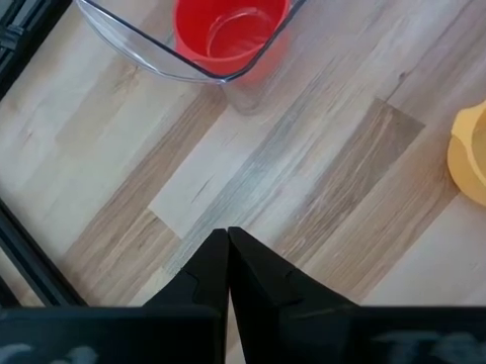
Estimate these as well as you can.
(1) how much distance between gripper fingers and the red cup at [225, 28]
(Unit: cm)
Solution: 24.2
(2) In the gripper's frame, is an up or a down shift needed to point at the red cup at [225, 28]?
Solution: up
